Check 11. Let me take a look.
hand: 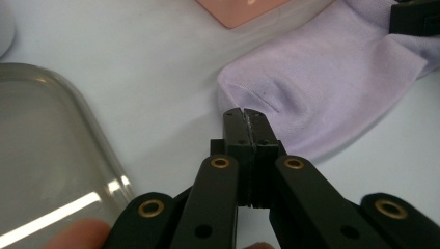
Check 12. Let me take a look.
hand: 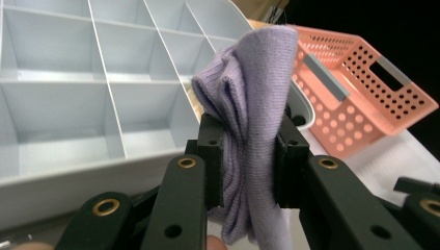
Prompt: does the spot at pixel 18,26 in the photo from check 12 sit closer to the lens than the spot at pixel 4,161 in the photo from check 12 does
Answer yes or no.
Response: no

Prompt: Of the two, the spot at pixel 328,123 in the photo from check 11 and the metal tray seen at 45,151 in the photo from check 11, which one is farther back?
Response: the spot at pixel 328,123 in the photo from check 11

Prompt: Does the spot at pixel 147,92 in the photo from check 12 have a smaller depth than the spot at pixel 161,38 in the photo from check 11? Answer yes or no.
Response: no

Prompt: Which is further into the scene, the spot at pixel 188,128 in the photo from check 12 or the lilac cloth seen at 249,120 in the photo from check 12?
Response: the spot at pixel 188,128 in the photo from check 12

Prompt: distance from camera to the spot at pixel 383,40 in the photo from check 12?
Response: about 101.3 cm

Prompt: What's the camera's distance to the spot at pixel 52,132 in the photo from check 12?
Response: about 18.5 cm

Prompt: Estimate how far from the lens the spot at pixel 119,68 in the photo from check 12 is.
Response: about 25.5 cm

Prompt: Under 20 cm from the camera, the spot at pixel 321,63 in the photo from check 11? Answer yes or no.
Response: yes

